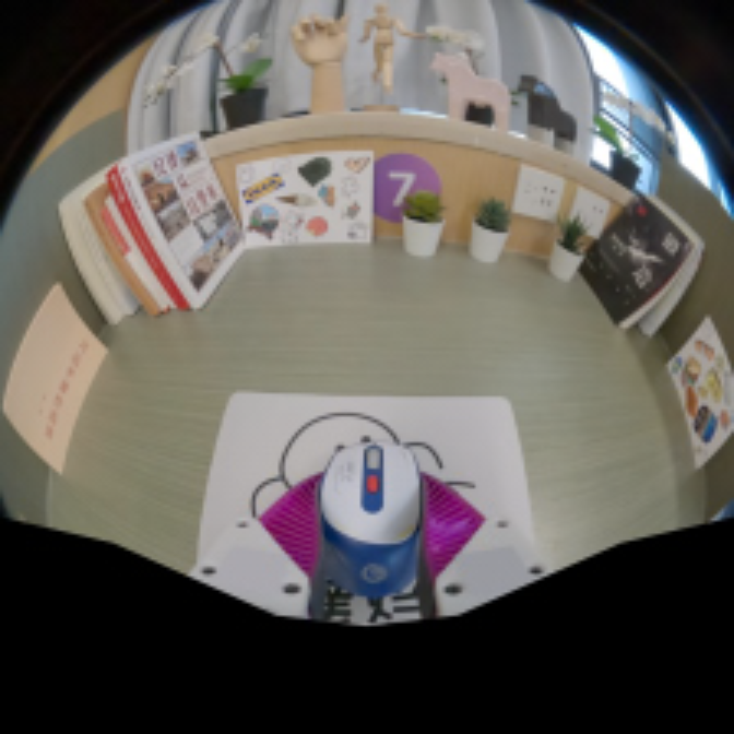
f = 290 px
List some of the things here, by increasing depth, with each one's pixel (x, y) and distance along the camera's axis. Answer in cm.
- book: [168, 194], 23.9 cm
- small potted succulent: [568, 253], 34.4 cm
- purple round sign: [398, 175], 34.6 cm
- small potted succulent: [424, 227], 35.3 cm
- small potted succulent: [489, 224], 35.7 cm
- sticker sheet: [303, 198], 36.8 cm

